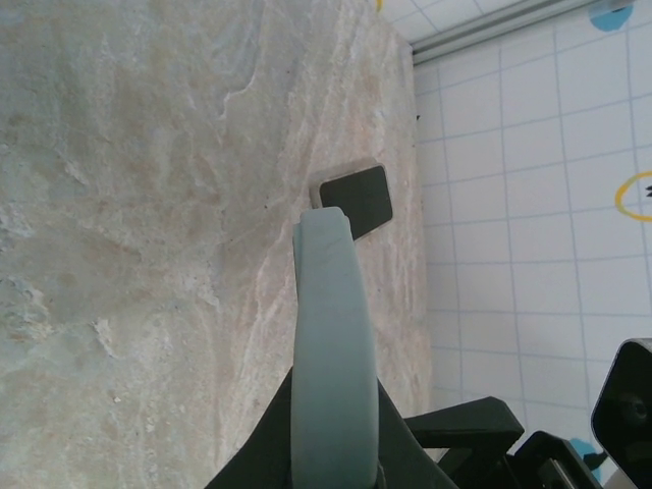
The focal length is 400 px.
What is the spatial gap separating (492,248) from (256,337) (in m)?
0.456

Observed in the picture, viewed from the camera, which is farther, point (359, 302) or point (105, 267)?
point (105, 267)

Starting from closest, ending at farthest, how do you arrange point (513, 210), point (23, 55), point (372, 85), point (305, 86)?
point (23, 55) → point (305, 86) → point (372, 85) → point (513, 210)

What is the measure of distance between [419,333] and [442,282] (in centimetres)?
13.2

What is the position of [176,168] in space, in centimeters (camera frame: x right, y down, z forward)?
(-10.1, -5.3, 27.2)

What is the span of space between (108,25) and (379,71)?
0.377 m

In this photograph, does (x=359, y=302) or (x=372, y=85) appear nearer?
(x=359, y=302)

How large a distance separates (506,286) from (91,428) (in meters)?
0.581

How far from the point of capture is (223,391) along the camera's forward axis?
0.291 metres

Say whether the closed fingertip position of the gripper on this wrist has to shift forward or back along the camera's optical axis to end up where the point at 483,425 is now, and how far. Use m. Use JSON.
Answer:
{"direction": "forward", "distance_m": 0.058}

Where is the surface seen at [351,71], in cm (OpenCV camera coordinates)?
(3.2, -20.9, 47.6)

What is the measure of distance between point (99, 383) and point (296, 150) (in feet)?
0.828

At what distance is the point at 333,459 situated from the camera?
5.9cm

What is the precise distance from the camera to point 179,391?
0.262m

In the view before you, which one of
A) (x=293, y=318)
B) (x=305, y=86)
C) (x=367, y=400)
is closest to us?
(x=367, y=400)

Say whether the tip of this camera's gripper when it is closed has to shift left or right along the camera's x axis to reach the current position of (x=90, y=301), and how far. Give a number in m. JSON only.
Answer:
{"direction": "left", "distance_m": 0.132}

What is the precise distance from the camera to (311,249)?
3.40 inches

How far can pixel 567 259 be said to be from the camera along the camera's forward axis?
1.889 feet

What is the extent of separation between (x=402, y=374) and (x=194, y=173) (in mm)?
390

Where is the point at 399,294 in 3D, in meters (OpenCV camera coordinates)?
(0.102, 0.066, 0.542)

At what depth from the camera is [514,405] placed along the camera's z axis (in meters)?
0.617

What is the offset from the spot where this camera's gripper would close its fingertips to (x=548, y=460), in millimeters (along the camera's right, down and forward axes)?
(91, 55, 67)

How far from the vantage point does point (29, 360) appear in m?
0.195

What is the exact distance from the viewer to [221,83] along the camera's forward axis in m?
0.310

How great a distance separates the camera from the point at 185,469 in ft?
0.858

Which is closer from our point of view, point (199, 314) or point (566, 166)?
point (199, 314)

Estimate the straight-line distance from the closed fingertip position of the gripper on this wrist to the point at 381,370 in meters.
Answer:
0.413
